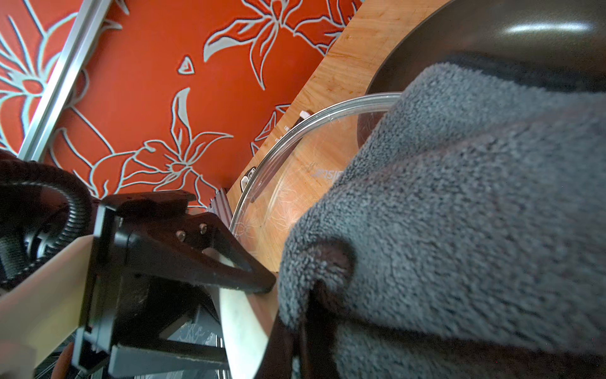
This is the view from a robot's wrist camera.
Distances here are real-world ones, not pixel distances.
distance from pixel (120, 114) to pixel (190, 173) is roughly 8.7 inches
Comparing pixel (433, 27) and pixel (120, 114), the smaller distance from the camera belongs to pixel (433, 27).
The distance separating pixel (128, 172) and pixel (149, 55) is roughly 11.7 inches.
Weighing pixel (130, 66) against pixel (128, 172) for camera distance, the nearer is pixel (130, 66).
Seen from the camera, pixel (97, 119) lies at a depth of 19.4 inches.
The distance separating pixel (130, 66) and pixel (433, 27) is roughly 23.3 inches.
